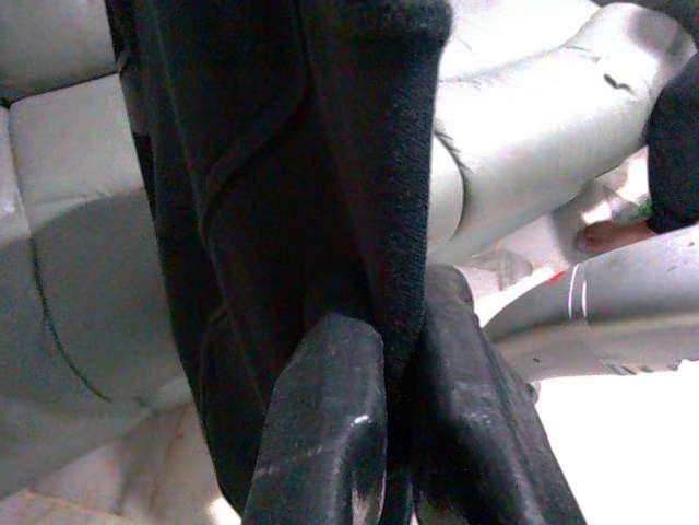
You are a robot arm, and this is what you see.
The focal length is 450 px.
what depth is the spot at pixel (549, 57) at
80.6 cm.
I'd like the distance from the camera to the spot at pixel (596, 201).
108.6 cm.
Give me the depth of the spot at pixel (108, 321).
45.8 cm.
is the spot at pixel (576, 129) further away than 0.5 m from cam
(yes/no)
Yes.
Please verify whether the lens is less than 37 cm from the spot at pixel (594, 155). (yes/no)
No.
